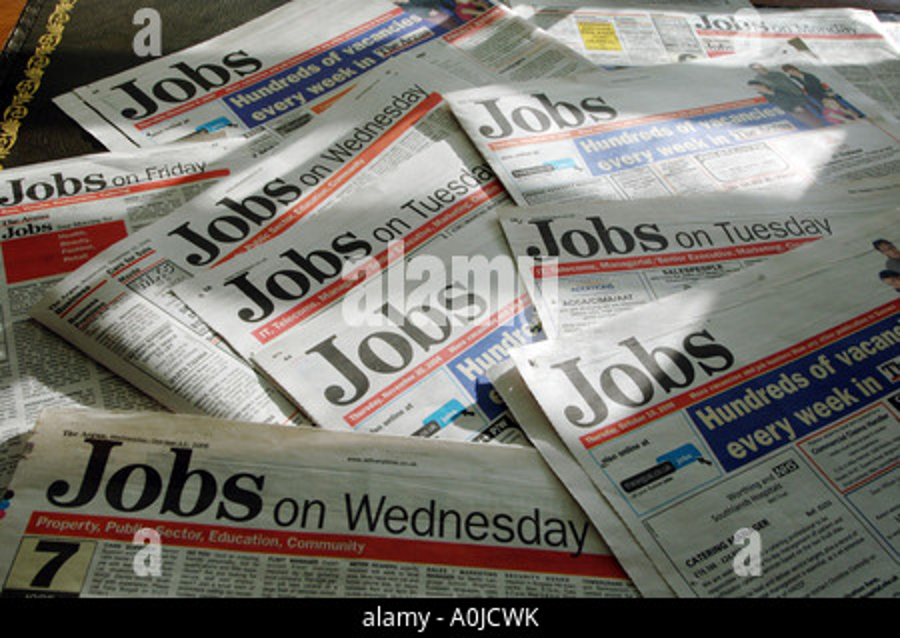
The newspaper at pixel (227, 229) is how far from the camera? 0.736 m
